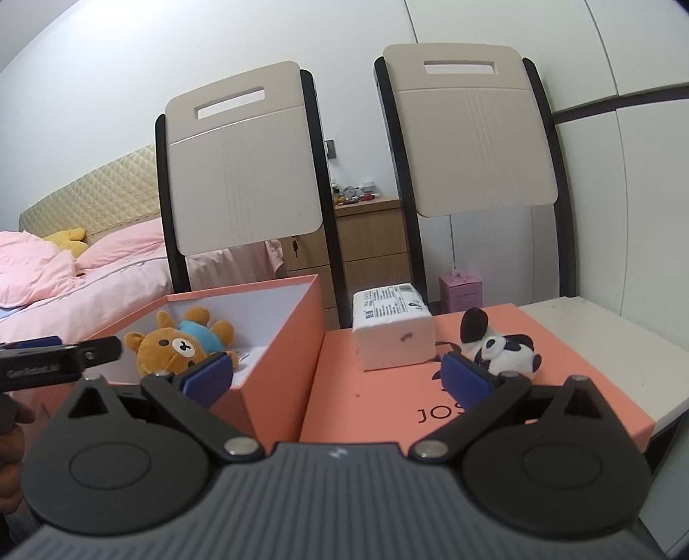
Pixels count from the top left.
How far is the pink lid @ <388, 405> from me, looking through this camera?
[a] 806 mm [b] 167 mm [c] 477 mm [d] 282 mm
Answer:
[d]
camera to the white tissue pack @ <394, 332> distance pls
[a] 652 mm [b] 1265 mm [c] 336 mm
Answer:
[c]
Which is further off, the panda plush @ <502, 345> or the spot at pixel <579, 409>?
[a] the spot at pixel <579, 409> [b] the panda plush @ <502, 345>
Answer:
[b]
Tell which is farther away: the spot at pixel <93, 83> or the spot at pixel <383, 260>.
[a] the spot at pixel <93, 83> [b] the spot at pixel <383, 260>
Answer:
[a]
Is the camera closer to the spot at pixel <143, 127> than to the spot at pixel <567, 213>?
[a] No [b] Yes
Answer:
[a]
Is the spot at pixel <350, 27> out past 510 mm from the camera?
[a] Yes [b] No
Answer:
[a]
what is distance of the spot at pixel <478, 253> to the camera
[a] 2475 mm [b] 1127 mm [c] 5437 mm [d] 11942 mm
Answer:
[b]
